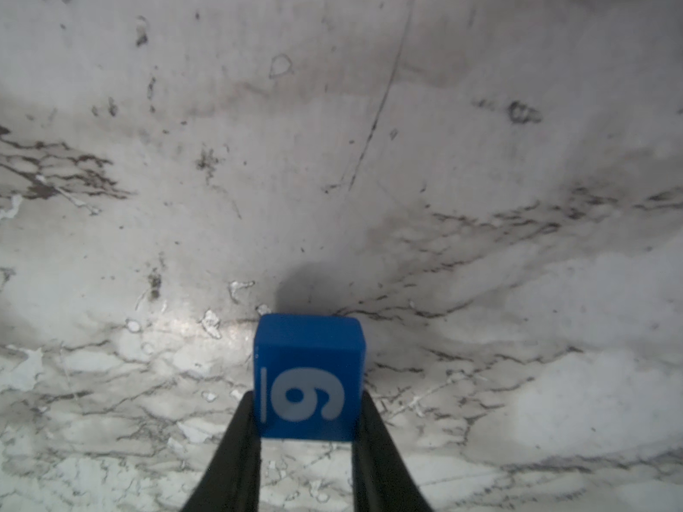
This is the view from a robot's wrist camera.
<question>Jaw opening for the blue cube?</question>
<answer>1.1 in</answer>
